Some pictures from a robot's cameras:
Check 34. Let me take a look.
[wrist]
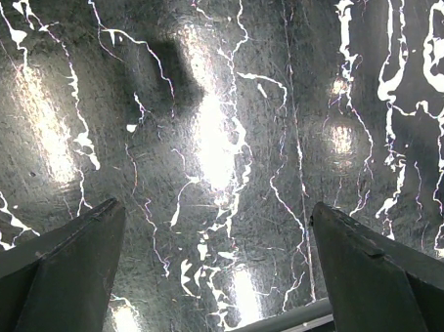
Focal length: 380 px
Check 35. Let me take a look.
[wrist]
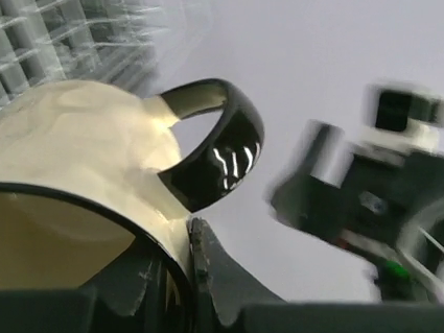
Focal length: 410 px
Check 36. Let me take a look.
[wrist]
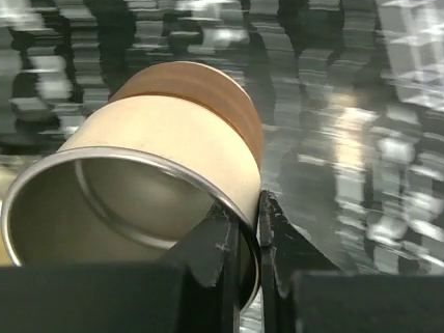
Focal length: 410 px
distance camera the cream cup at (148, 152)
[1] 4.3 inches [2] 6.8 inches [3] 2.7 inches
1

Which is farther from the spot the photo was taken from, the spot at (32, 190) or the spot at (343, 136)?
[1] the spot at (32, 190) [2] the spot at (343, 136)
2

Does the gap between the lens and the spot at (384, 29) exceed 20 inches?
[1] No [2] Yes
1

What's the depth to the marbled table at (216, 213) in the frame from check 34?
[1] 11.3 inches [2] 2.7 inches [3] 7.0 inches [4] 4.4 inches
1

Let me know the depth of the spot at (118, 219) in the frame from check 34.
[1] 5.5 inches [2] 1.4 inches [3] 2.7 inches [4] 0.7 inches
1

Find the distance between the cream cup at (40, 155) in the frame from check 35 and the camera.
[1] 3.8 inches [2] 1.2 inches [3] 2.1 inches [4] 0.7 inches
1

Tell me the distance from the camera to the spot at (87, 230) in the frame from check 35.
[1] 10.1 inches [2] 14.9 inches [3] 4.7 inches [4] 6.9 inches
4

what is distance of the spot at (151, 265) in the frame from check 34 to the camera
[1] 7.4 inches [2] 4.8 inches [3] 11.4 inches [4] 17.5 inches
3

